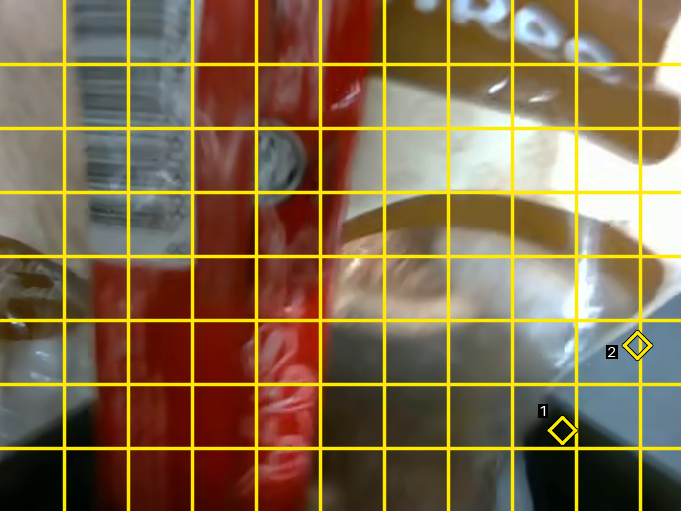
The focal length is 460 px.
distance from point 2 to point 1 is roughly 2.8 cm
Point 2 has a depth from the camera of 9.2 cm.
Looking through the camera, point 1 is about 7.7 cm away.
